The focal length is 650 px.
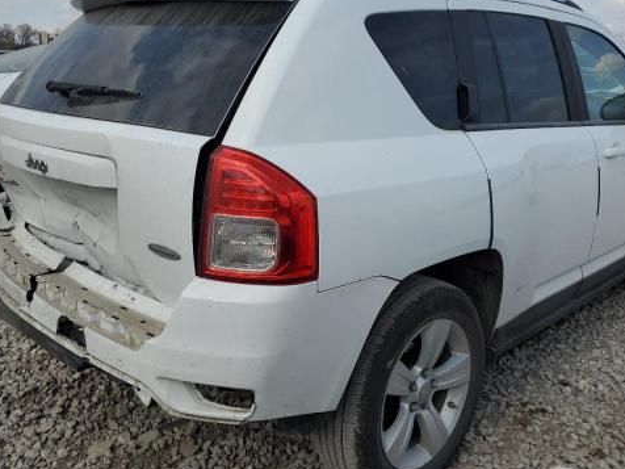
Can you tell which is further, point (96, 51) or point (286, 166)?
point (96, 51)

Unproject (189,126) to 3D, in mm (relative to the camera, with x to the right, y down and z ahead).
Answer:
(-341, -301, 1818)

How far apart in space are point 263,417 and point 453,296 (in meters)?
0.76

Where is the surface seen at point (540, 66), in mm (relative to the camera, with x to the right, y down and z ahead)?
(1012, -747, 2800)

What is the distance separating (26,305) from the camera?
89.9 inches

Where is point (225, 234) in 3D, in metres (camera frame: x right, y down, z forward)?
(-0.23, 0.00, 1.72)

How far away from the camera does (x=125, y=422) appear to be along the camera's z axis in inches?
107

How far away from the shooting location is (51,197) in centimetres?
223

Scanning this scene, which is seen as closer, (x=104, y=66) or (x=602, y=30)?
(x=104, y=66)

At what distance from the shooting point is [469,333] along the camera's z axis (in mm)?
2310

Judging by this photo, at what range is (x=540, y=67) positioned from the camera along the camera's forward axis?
2.80 m

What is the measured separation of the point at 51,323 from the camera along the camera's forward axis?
7.09 feet

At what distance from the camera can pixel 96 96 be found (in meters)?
2.13

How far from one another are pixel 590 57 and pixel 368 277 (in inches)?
82.2

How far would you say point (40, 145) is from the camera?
7.10 ft

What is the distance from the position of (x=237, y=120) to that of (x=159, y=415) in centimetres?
153

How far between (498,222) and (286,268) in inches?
36.7

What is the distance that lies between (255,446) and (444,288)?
101 centimetres

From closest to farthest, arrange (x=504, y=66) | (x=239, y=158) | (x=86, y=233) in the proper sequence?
(x=239, y=158)
(x=86, y=233)
(x=504, y=66)

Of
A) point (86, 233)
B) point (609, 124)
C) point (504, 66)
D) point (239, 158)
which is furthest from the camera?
point (609, 124)

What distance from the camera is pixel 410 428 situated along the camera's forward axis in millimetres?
2221

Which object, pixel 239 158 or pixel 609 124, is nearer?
pixel 239 158

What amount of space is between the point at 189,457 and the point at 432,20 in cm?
184
